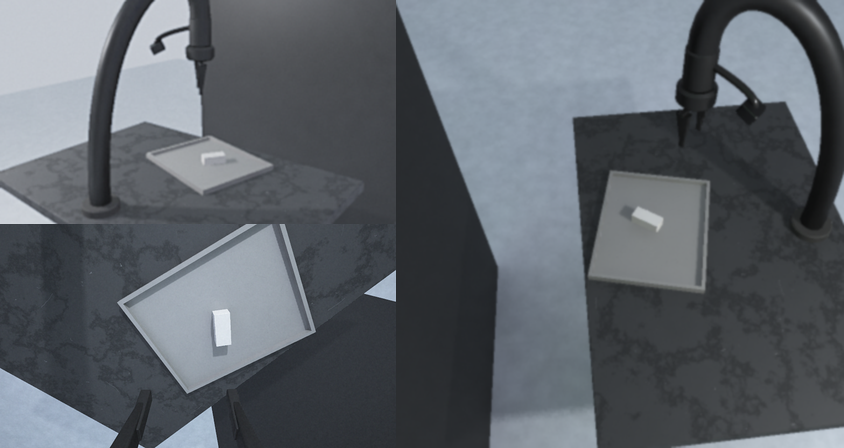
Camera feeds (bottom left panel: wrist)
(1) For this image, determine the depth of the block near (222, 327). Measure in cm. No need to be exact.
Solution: 34 cm or so.
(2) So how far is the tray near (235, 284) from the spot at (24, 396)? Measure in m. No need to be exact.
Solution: Roughly 1.66 m in a straight line.
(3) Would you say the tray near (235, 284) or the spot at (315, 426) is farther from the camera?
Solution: The spot at (315, 426) is farther.
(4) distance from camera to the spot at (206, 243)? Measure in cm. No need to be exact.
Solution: Roughly 31 cm.
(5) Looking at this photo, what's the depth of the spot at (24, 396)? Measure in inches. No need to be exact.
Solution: The spot at (24, 396) sits about 51 in away.
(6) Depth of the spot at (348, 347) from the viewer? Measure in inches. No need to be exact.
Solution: The depth is 27 in.
